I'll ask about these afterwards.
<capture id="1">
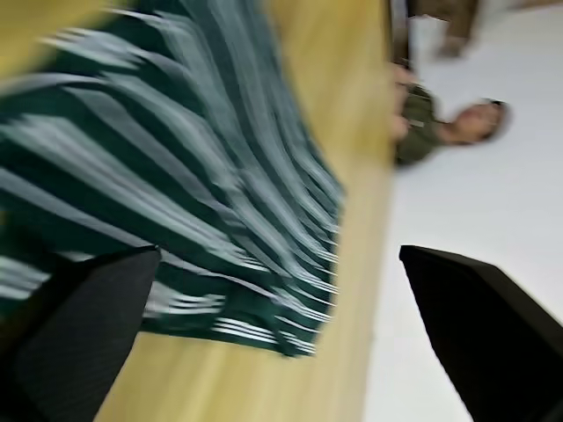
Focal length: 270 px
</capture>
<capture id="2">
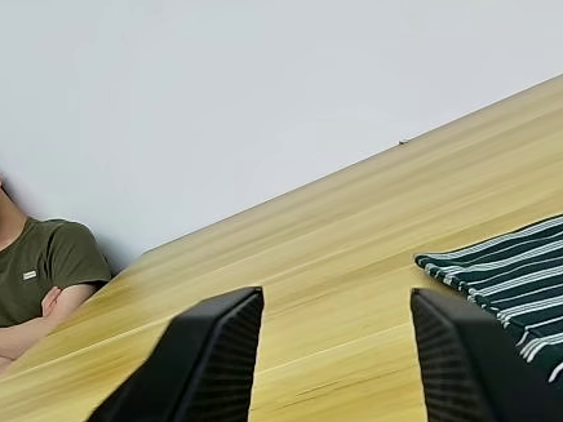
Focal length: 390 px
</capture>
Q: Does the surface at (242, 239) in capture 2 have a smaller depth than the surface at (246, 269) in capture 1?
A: no
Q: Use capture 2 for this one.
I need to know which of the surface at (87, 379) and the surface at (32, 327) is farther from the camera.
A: the surface at (32, 327)
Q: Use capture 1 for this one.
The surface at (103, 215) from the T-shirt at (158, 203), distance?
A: 28 millimetres
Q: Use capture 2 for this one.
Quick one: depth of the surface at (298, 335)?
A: 333 millimetres
